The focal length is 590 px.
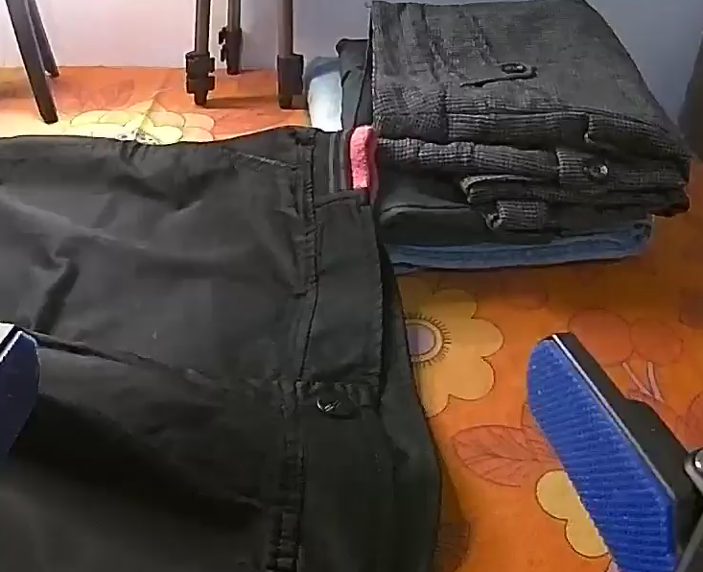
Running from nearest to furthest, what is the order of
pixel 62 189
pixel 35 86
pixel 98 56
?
pixel 62 189 < pixel 35 86 < pixel 98 56

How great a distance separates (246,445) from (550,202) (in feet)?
0.751

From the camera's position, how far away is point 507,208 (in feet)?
1.134

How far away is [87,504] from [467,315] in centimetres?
23.3

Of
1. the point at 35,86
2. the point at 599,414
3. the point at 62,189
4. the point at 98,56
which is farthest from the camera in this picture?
the point at 98,56

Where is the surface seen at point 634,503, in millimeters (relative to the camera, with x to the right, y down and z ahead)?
(43, 34, 79)

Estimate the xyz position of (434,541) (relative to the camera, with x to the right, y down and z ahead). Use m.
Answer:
(0.038, 0.111, 0.238)

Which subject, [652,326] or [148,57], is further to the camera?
[148,57]

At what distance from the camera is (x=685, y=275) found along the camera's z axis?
1.310ft

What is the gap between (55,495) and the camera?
22.2 cm

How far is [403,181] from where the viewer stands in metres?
0.365

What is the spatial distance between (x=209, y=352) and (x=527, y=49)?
0.320 metres

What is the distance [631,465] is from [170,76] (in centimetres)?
59.8

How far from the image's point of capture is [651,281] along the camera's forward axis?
392 millimetres

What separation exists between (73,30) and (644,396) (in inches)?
24.66

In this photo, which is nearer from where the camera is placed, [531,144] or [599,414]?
[599,414]

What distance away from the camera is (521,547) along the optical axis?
24.5 centimetres

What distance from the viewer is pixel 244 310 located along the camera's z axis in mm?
338

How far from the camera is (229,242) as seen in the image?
37.6 cm

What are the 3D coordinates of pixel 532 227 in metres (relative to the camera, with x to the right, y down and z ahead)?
(0.111, -0.032, 0.353)

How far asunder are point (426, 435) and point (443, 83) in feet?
0.743

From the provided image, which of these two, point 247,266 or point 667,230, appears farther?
point 667,230

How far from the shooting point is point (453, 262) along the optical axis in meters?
0.372
